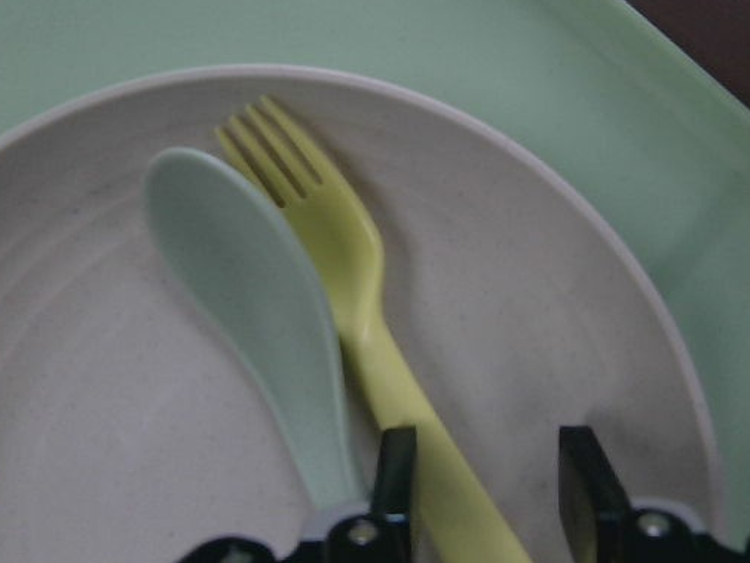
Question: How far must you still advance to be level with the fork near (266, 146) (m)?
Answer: 0.020 metres

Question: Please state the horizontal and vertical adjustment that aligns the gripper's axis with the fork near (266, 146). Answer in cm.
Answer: Left: 5.5 centimetres, up: 7.5 centimetres

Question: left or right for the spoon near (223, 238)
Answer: Left

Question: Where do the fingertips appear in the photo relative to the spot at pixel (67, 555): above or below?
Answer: Above

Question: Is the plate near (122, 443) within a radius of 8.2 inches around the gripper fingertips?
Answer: Yep

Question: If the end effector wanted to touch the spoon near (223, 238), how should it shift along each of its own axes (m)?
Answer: Left: 0.065 metres, up: 0.052 metres, forward: 0.016 metres

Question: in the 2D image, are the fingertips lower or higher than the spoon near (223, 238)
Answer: Lower

